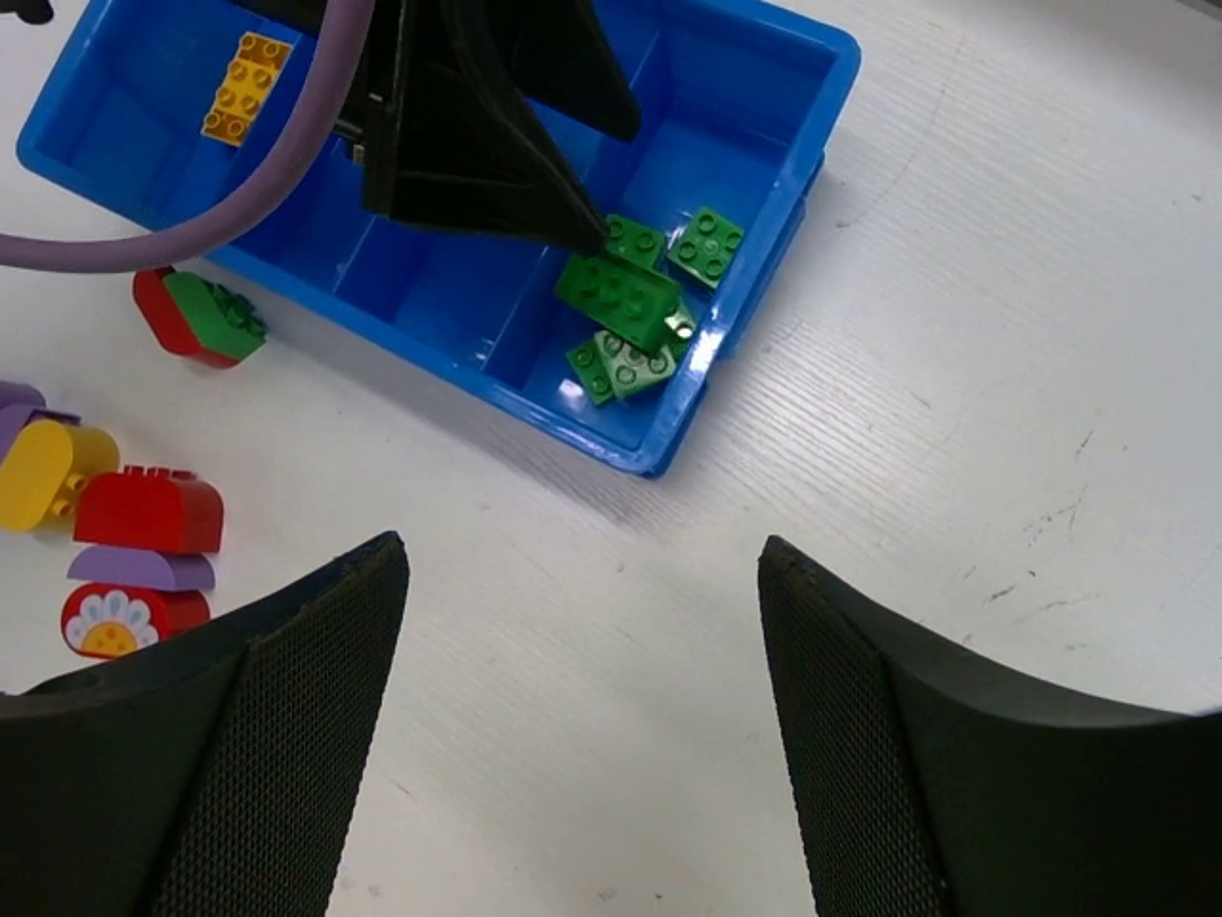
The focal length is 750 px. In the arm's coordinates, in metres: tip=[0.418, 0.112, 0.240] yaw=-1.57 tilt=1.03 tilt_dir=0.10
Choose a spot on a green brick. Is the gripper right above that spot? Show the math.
Green brick: at (711, 239)
Where the gripper would land: (667, 566)
Error right in the picture ≈ 0.023 m
Error up in the picture ≈ 0.157 m
Picture right, in the arm's axes = (cos(yaw), sin(yaw)) = (cos(-1.57), sin(-1.57)) = (0.001, -1.000)
Picture up, in the arm's axes = (-sin(yaw), cos(yaw)) = (1.000, 0.001)
Move = error right × picture right + error up × picture up = 0.023 × (0.001, -1.000) + 0.157 × (1.000, 0.001) = (0.157, -0.023) m
New position = tip + move = (0.418, 0.112) + (0.157, -0.023) = (0.575, 0.089) m
Distance to move = √(0.157² + (-0.023)²) = 0.159 m
Lined up (within 0.02 m)? 0.159 ≥ 0.02, so no
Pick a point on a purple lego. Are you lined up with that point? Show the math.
Purple lego: at (107, 564)
Where the gripper would land: (667, 566)
Error right in the picture ≈ -0.288 m
Error up in the picture ≈ -0.003 m
Picture right, in the arm's axes = (cos(yaw), sin(yaw)) = (cos(-1.57), sin(-1.57)) = (0.001, -1.000)
Picture up, in the arm's axes = (-sin(yaw), cos(yaw)) = (1.000, 0.001)
Move = error right × picture right + error up × picture up = -0.288 × (0.001, -1.000) + (-0.003) × (1.000, 0.001) = (-0.003, 0.288) m
New position = tip + move = (0.418, 0.112) + (-0.003, 0.288) = (0.415, 0.400) m
Distance to move = √((-0.003)² + 0.288²) = 0.288 m
Lined up (within 0.02 m)? 0.288 ≥ 0.02, so no
